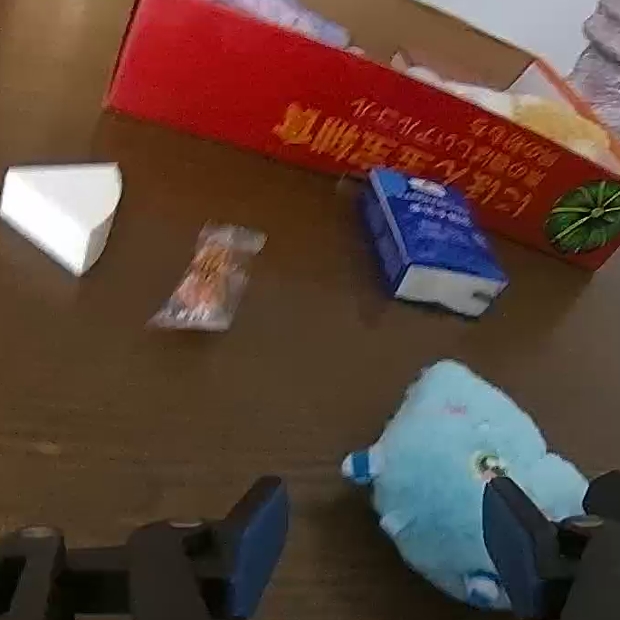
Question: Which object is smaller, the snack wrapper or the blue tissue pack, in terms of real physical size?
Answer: snack wrapper

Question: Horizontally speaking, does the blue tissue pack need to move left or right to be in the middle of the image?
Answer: left

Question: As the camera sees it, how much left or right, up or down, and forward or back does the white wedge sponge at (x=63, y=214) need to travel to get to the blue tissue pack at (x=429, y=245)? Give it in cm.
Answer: 12.9 right; 0.3 down; 9.1 forward

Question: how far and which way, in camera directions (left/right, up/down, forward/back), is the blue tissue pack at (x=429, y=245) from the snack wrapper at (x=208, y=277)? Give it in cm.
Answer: 8.2 right; 1.8 up; 6.6 forward

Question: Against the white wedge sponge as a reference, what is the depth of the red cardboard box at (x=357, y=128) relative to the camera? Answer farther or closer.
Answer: farther

